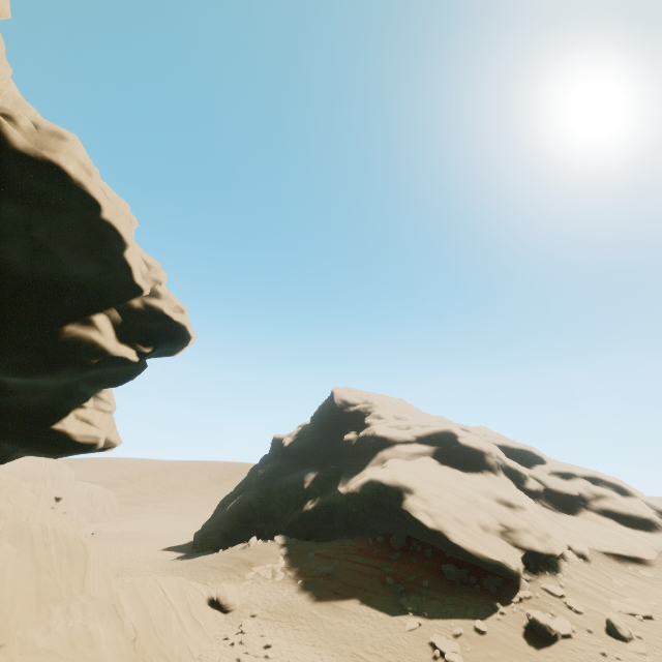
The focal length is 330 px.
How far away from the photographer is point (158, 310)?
10.7 m

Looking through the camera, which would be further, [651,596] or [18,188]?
[651,596]

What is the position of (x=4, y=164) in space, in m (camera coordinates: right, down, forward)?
(-5.65, -2.87, 5.73)

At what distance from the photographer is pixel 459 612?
1862 centimetres

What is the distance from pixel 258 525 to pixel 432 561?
855 inches

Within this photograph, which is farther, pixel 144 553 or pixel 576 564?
pixel 144 553

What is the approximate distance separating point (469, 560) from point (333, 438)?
78.4 feet

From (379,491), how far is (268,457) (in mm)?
29451

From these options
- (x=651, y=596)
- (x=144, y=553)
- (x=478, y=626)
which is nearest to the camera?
(x=478, y=626)

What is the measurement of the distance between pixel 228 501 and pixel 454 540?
36.4m

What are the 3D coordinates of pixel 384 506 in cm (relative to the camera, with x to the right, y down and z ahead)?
(443, 1459, 2755)

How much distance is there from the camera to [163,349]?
1229 centimetres

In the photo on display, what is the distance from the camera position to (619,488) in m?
33.7

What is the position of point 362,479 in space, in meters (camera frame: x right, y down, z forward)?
(2.98, 14.04, 31.31)

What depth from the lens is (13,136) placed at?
5.51m

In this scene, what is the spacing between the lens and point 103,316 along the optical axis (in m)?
9.14

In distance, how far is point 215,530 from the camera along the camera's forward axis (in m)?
40.3

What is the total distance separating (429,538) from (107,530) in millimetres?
60734

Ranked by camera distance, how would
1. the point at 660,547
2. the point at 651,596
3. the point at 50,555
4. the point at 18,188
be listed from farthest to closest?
the point at 660,547
the point at 651,596
the point at 50,555
the point at 18,188

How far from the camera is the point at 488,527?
2350 cm

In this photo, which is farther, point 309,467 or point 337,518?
point 309,467

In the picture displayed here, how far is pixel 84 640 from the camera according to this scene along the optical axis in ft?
34.7

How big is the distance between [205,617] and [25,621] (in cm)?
1198
